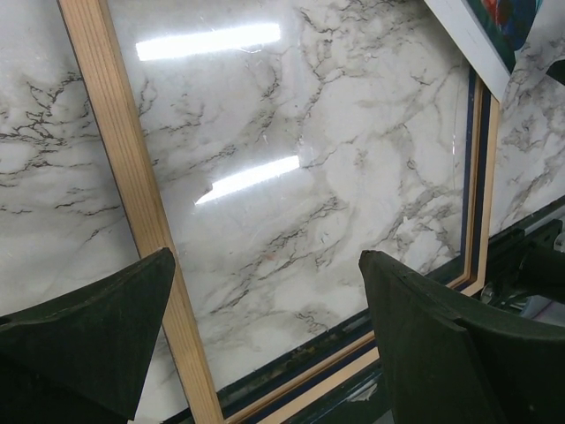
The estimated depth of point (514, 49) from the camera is 0.313 metres.
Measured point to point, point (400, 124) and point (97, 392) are 0.274 metres apart.
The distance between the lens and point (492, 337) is 0.061 metres.
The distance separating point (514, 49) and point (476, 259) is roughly 0.211 metres.
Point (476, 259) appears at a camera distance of 0.380 metres.
